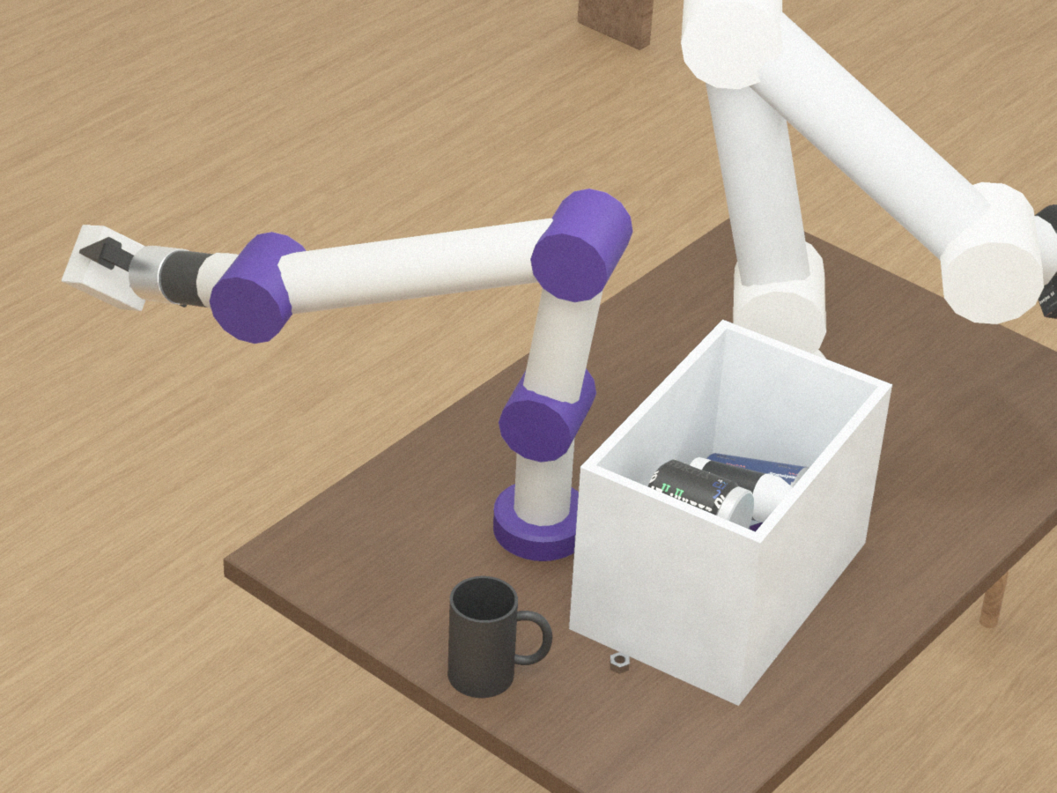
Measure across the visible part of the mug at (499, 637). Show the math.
Actual size: about 11.6 cm
Edge pixels: (498, 693), (501, 580)
Apparent size = sqrt((501 - 498)^2 + (693 - 580)^2) = 113 px
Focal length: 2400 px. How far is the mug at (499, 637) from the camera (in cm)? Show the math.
Depth = focal length * actual size / apparent size = 2400 * 11.6 / 113 = 246.4 cm
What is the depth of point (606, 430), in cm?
277.1
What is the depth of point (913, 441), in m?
2.778
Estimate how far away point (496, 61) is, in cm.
487.9
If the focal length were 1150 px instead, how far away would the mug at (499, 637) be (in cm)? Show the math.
Depth = focal length * actual size / apparent size = 1150 * 11.6 / 113 = 118.1 cm
